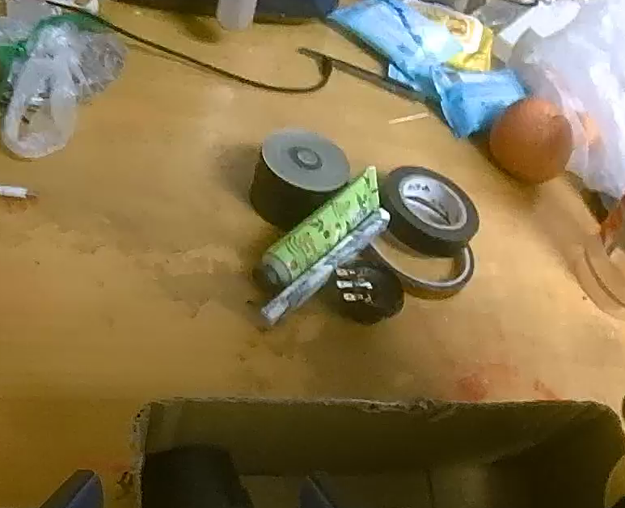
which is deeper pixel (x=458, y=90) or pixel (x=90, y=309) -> pixel (x=458, y=90)
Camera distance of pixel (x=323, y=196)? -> 31.1 cm
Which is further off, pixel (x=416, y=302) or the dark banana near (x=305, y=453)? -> not in this picture
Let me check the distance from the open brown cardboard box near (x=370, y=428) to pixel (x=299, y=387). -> 6.2 cm
